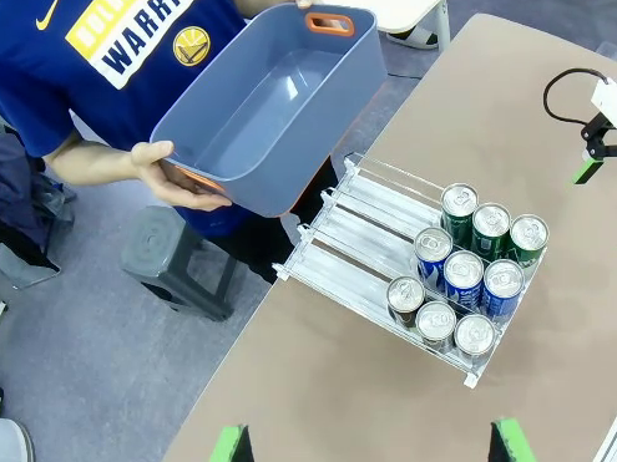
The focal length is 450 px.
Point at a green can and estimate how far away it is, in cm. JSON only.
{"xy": [490, 218], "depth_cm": 57.8}
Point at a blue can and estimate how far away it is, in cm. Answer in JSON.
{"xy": [463, 265], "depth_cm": 56.5}
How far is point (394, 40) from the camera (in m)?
2.099
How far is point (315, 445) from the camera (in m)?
0.671
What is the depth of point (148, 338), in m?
1.802
